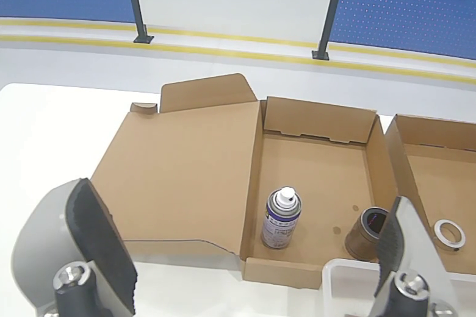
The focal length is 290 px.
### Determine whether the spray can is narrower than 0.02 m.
no

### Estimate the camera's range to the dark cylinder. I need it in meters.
The depth is 0.390 m.

